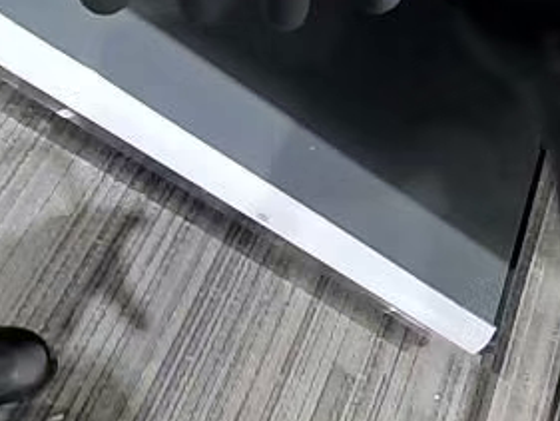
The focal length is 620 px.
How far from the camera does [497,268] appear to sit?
0.623m

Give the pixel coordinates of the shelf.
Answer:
(132,76)

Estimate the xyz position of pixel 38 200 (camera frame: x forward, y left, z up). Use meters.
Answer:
(0.612, 0.236, 0.011)

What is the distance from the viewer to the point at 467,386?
2.546 feet

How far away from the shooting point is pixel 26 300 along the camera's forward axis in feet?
1.954

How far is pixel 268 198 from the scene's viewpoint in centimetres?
53.6

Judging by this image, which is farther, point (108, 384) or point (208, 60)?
point (108, 384)

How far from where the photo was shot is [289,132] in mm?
554

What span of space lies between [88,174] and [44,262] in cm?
9.5

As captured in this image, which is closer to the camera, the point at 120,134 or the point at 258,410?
the point at 120,134

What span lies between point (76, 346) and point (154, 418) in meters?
0.103

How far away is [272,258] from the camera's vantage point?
2.296 feet

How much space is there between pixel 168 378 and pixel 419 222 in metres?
0.291

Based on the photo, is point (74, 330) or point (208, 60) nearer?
point (208, 60)

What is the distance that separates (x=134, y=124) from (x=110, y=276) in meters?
0.193

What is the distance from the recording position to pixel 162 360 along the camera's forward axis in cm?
63.8

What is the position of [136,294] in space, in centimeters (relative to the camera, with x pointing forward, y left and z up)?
(63.5, 14.4, -8.3)

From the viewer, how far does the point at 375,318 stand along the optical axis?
741mm
